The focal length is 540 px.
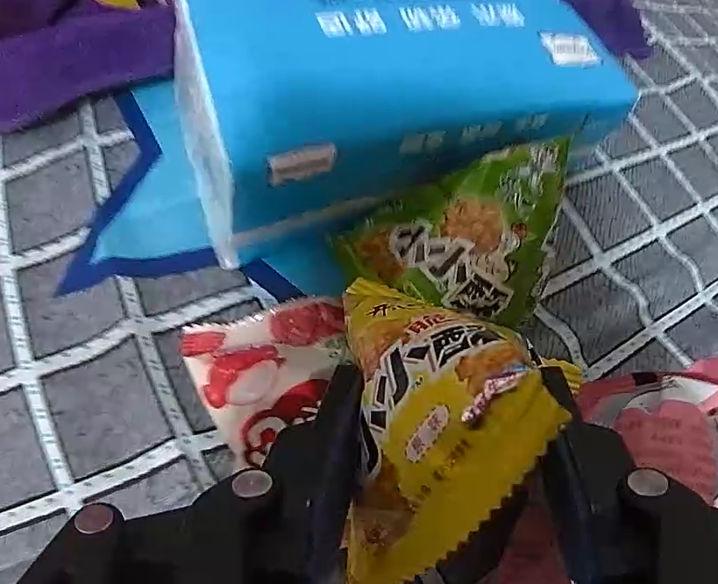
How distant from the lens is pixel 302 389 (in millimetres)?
142

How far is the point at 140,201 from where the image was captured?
0.177 metres

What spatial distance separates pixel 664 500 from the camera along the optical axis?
67 millimetres

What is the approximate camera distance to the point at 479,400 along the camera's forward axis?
0.093 metres

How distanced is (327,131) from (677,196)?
192mm

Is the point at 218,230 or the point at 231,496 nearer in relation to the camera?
the point at 231,496

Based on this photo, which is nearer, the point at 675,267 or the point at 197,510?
the point at 197,510

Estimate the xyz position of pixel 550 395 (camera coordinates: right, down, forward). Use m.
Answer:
(0.036, 0.020, 0.097)

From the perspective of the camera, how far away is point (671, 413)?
11.2cm

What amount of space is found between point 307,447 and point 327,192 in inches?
3.14

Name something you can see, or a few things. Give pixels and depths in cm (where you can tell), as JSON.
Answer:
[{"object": "yellow snack packet", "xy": [449, 425], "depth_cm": 9.4}, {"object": "pink packet", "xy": [642, 443]}, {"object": "blue tissue pack", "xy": [387, 83], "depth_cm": 14.5}, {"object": "red-and-white packet", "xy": [256, 381], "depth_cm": 14.4}, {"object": "green packet", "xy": [466, 241], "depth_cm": 15.4}]

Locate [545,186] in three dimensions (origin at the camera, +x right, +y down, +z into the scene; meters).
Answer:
(0.051, -0.029, 0.141)

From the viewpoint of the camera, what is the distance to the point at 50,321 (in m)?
0.153

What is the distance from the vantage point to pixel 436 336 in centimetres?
10.9

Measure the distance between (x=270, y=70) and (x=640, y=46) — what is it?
0.872ft

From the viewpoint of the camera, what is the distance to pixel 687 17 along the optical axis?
1.089 ft

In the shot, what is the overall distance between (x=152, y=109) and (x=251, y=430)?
13.2cm

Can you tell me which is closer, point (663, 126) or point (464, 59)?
point (464, 59)
